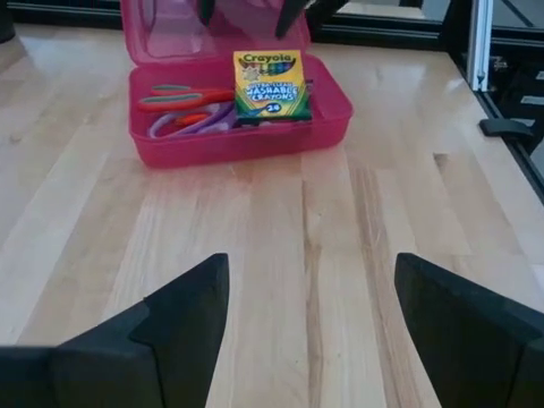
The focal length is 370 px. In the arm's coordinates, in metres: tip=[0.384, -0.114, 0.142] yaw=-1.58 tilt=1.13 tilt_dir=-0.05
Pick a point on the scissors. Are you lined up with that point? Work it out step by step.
Scissors: pixel (188, 103)
Where the gripper would land, going straight down: below the image
Offset right in the image ≈ -0.095 m
Offset up in the image ≈ 0.267 m
Image right, in the arm's axes = (cos(yaw), sin(yaw)) = (cos(-1.58), sin(-1.58)) = (-0.009, -1.000)
Image up, in the arm's axes = (-sin(yaw), cos(yaw)) = (1.000, -0.009)
Move = offset right * image right + offset up * image up = -0.095 * (-0.009, -1.000) + 0.267 * (1.000, -0.009) = (0.268, 0.093) m
Target = tip + move = (0.384, -0.114) + (0.268, 0.093) = (0.652, -0.021) m
Distance to move = sqrt(0.268^2 + 0.093^2) = 0.284 m
Lined up (within 0.02 m)? 0.284 >= 0.02, so no
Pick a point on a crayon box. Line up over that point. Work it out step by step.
Crayon box: pixel (270, 86)
Where the gripper would land, going straight down: below the image
Offset right in the image ≈ -0.016 m
Offset up in the image ≈ 0.279 m
Image right, in the arm's axes = (cos(yaw), sin(yaw)) = (cos(-1.58), sin(-1.58)) = (-0.009, -1.000)
Image up, in the arm's axes = (-sin(yaw), cos(yaw)) = (1.000, -0.009)
Move = offset right * image right + offset up * image up = -0.016 * (-0.009, -1.000) + 0.279 * (1.000, -0.009) = (0.279, 0.013) m
Target = tip + move = (0.384, -0.114) + (0.279, 0.013) = (0.663, -0.101) m
Distance to move = sqrt(0.279^2 + 0.013^2) = 0.279 m
Lined up before the move (within 0.02 m)? 0.279 >= 0.02, so no
